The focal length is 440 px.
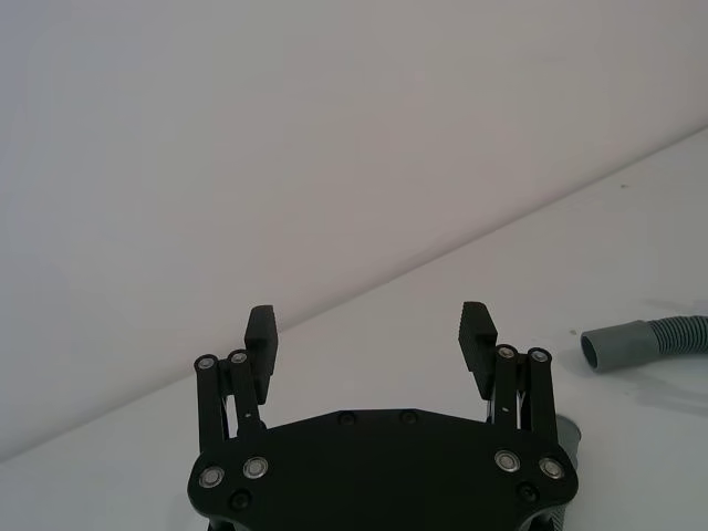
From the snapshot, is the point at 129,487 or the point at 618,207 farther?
the point at 618,207

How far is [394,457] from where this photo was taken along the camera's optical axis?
0.09 metres

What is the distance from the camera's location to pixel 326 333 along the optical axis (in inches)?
13.29

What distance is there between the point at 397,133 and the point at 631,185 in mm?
332

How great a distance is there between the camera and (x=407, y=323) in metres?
0.34

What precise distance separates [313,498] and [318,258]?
0.931 feet

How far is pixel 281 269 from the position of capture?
13.70 inches

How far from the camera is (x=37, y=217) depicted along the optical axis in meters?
0.26

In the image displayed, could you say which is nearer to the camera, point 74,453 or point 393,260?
point 74,453

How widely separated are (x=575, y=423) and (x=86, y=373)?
32.0 centimetres

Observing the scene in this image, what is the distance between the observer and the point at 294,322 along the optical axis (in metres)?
0.37

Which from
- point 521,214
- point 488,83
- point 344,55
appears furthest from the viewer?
point 521,214

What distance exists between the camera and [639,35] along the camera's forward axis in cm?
47.2

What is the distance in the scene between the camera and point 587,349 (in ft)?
0.93

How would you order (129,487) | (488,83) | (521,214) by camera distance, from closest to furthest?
(129,487) → (488,83) → (521,214)

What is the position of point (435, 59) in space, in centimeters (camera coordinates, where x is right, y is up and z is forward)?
(6.6, 16.6, 34.6)

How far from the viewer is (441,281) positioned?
0.38m

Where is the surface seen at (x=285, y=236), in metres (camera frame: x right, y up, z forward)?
(-0.052, 0.024, 0.338)

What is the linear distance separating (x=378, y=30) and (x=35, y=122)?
225 mm

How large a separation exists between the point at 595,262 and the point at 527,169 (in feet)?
0.44

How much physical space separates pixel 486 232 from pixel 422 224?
92 millimetres

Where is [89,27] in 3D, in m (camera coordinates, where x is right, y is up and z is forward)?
(-0.143, 0.130, 0.233)

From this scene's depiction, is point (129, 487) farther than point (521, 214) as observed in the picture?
No
